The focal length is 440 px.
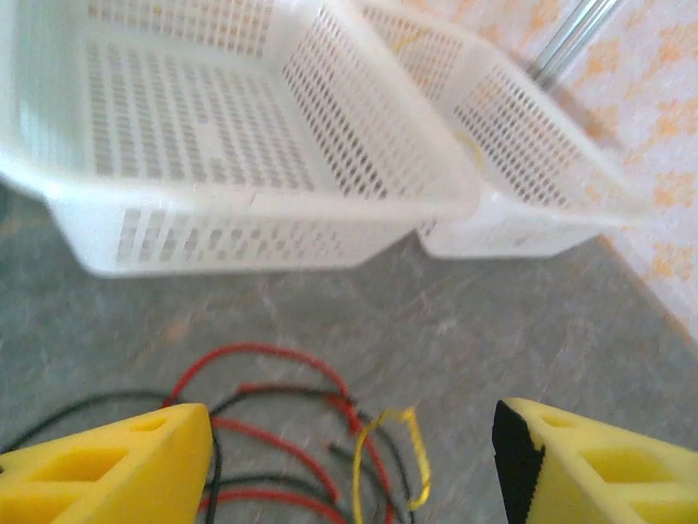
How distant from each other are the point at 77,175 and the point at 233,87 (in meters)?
0.304

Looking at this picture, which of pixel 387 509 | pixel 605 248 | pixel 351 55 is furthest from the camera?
pixel 605 248

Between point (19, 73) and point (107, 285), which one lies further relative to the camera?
point (107, 285)

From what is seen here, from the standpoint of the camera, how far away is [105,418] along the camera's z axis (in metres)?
0.205

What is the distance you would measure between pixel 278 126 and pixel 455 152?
0.613 feet

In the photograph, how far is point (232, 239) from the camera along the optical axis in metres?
0.233

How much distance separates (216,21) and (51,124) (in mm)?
249

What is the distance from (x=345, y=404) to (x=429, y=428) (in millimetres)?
62

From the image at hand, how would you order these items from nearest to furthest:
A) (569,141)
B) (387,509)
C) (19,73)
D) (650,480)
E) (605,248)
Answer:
(650,480), (19,73), (387,509), (569,141), (605,248)

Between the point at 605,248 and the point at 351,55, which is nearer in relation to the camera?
the point at 351,55

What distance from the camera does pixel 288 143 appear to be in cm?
40.4

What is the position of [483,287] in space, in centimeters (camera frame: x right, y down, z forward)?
(12.6, 2.4, 40.8)

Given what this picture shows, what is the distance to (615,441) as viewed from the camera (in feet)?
0.231

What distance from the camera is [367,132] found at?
36.1 cm

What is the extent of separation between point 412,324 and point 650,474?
0.888 ft

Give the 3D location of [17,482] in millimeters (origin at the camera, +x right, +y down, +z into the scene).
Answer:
(-48, 32, 62)

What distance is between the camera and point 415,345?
1.060 feet

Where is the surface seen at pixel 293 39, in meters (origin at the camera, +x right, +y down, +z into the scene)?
(-0.058, -0.234, 0.452)

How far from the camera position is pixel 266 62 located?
46.7cm

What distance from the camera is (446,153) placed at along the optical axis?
305 mm

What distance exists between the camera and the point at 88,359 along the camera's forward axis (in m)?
0.218

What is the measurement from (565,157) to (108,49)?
0.482 m
